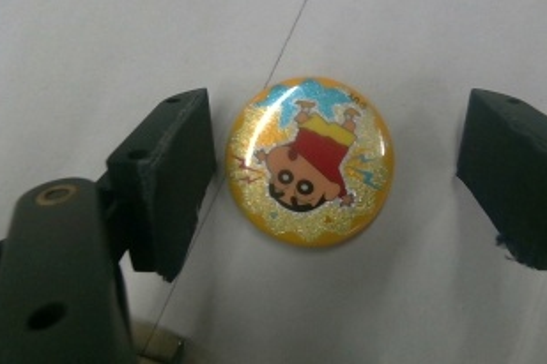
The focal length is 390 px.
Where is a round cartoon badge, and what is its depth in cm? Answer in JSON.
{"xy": [308, 161], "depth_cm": 9.8}
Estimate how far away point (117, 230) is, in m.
0.065
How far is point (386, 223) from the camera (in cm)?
10.4
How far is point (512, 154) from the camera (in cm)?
7.6
